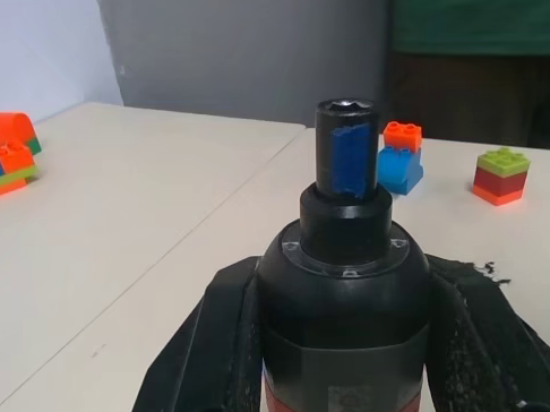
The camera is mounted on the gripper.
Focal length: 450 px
Check whether the distance from the camera to the surface at (340, 157) is below 120mm. (Y/N)
Y
Check whether the distance from the camera to the surface at (405, 239) is below 37mm. (Y/N)
N
Check whether the distance from the camera to the surface at (368, 383) is below 50mm. (Y/N)
N
